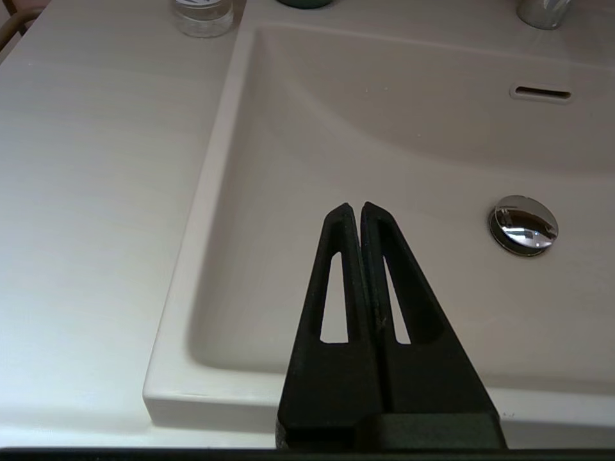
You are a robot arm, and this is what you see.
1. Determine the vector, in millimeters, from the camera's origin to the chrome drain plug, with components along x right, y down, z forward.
(211, -12, 430)
